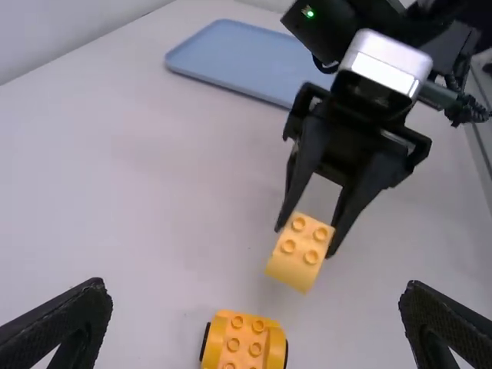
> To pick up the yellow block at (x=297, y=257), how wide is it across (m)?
0.031
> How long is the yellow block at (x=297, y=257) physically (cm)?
4.6
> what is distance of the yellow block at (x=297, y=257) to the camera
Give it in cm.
18.9
